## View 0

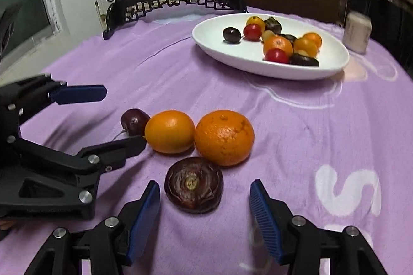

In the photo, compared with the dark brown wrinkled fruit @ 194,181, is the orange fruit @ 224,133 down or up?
up
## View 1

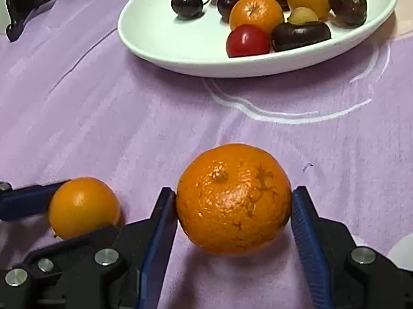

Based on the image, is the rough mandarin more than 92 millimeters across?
no
